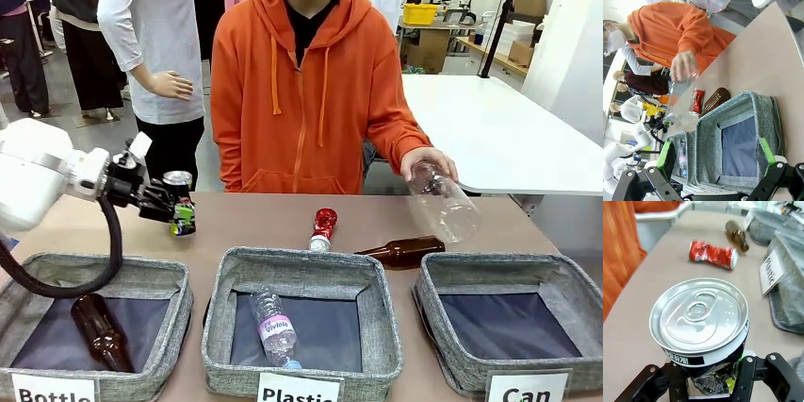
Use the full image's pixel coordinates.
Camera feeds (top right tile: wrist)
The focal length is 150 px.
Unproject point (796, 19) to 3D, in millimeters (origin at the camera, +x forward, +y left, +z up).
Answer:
(1113, -880, 789)

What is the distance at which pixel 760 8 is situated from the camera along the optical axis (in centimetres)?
50.8

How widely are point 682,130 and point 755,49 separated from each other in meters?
0.691

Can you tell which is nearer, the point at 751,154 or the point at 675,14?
the point at 751,154

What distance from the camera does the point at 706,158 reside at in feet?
1.645

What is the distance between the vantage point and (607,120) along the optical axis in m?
5.501

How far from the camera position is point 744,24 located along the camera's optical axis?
1.039 meters

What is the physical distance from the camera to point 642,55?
0.808 m

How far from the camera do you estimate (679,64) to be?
49.7 centimetres

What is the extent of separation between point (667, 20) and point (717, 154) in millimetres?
619

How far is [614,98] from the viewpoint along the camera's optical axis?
18.354 feet

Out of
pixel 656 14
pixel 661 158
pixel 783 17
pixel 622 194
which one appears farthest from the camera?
pixel 656 14

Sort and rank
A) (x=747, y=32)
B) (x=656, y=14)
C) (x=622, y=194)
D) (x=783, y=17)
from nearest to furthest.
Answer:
(x=622, y=194)
(x=783, y=17)
(x=747, y=32)
(x=656, y=14)

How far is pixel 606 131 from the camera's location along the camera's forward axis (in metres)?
5.353

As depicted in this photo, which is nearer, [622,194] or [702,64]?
[622,194]

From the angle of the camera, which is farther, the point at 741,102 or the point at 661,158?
the point at 741,102

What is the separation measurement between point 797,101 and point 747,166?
21.4 centimetres

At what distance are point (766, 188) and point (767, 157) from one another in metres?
0.033

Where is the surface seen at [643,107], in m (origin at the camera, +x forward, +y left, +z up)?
(2.575, 1.077, -0.127)

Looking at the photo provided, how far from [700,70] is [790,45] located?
59.5cm

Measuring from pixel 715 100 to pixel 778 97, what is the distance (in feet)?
0.792

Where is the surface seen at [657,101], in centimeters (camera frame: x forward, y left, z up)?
(280.2, 88.1, -1.7)

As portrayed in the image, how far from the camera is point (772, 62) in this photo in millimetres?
375
